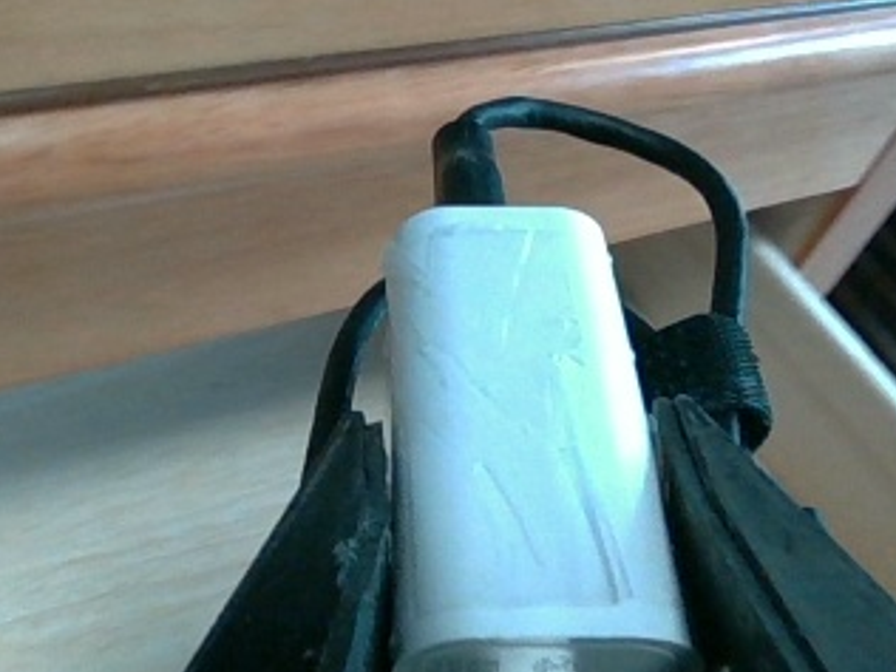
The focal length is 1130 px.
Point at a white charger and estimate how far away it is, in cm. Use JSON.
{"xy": [540, 599], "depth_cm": 7.8}
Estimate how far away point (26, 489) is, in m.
0.364
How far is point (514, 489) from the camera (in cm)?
8.4
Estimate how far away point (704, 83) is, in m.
0.288
